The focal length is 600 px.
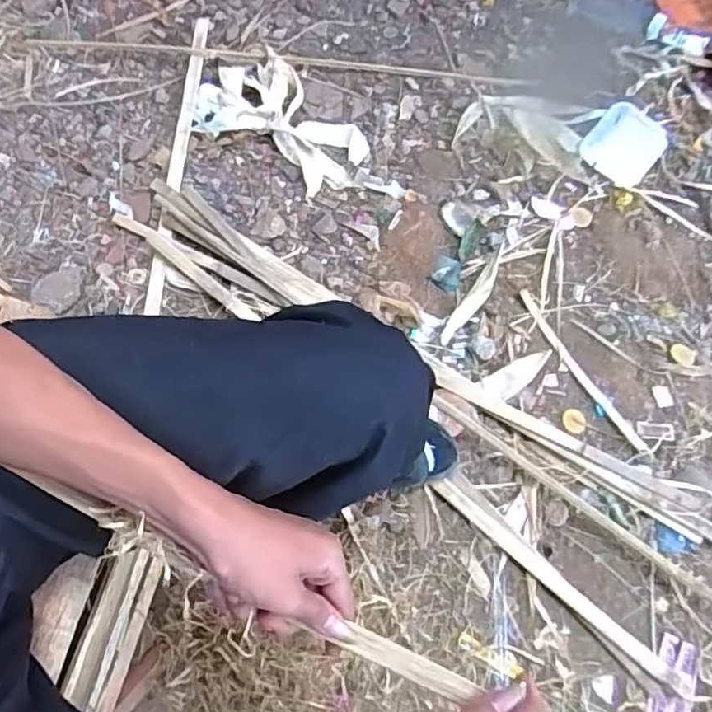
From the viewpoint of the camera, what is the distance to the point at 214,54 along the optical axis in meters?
1.090

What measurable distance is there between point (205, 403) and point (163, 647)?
0.518m

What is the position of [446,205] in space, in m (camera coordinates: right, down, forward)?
(0.144, -0.254, 1.063)

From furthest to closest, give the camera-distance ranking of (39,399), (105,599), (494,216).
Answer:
(494,216) > (105,599) > (39,399)

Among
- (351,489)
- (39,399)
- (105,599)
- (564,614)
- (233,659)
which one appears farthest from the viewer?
(564,614)

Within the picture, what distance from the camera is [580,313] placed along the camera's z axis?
1.048m

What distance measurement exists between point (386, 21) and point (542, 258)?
1.863ft

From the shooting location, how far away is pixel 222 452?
0.366 meters

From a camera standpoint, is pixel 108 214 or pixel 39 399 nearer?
pixel 39 399

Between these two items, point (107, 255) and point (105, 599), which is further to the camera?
point (107, 255)

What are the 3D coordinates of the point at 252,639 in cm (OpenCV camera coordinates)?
(-13.4, 36.0, 73.4)

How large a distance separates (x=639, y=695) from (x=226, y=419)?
2.490ft

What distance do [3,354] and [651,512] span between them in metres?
0.887

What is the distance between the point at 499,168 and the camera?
1.124m

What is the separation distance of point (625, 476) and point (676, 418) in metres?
0.149

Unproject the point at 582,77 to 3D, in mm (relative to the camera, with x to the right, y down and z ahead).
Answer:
(411, -521, 1223)

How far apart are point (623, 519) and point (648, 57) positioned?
2.927 ft

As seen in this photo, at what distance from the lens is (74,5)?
1.091m

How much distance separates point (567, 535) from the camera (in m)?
0.904

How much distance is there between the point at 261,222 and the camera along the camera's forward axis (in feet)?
3.245

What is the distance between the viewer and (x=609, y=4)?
52.13 inches

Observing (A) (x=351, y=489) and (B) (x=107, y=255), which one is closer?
(A) (x=351, y=489)

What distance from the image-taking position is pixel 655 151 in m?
1.183
